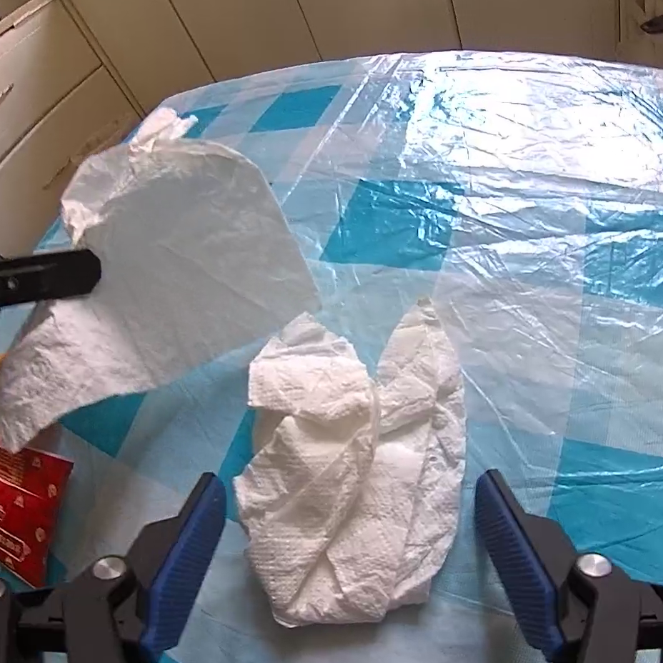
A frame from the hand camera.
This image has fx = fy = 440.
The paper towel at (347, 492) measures 6.2 cm across.
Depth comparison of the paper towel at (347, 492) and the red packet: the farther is the red packet.
